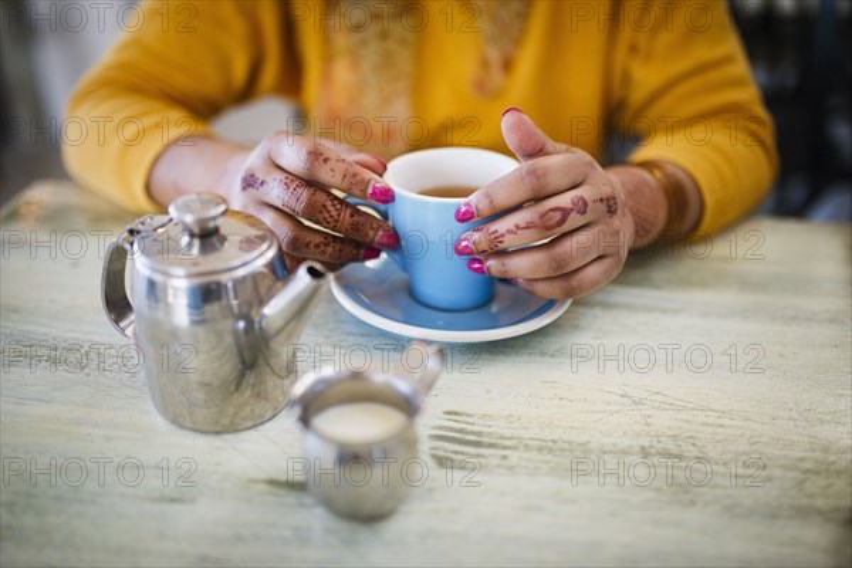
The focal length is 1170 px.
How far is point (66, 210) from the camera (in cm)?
87.8
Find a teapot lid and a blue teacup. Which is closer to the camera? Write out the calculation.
Teapot lid: pixel (200, 237), depth ≈ 59.8 cm
Blue teacup: pixel (439, 222), depth ≈ 69.1 cm
Comparison: 59.8 < 69.1
Answer: teapot lid
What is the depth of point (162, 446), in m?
0.63
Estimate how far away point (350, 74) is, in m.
0.93
